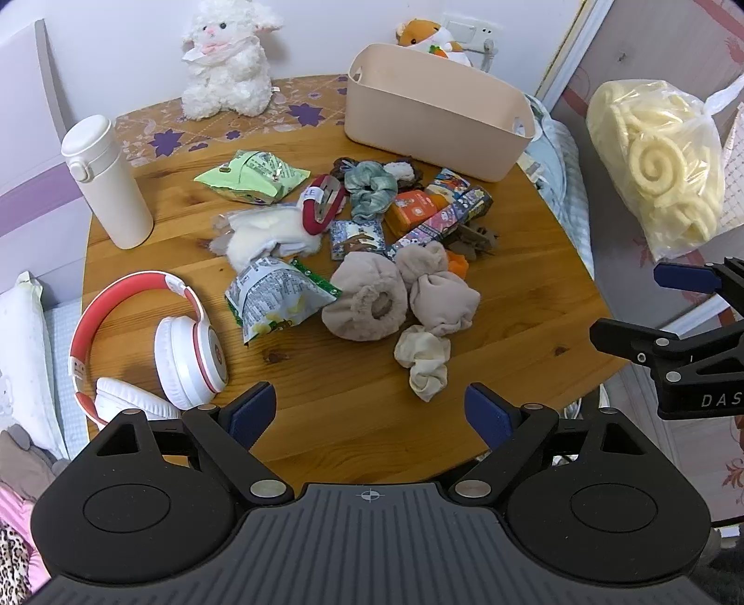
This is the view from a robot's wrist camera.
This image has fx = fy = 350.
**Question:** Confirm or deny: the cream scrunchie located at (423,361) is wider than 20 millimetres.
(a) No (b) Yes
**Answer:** b

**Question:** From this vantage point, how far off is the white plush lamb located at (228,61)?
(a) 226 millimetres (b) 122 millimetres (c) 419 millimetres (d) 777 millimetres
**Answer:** c

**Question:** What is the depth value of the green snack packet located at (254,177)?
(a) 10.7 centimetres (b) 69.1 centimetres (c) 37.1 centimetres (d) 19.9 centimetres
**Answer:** c

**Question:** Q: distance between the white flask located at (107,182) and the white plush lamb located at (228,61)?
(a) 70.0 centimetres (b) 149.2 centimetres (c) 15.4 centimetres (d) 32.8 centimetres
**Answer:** d

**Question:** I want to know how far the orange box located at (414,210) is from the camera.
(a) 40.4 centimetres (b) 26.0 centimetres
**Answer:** a

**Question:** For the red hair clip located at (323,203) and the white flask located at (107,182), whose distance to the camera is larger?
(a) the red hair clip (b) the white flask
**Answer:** a

